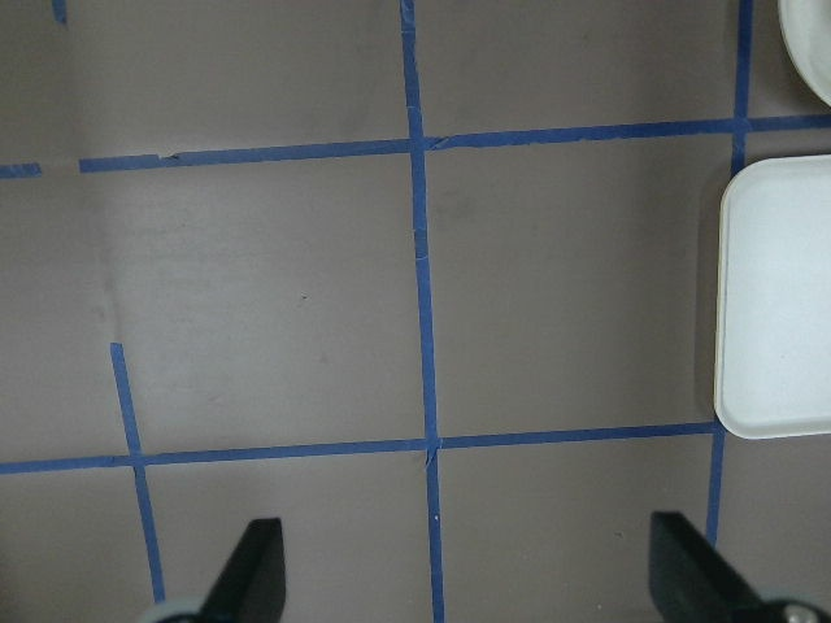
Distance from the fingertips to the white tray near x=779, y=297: 0.421 m.
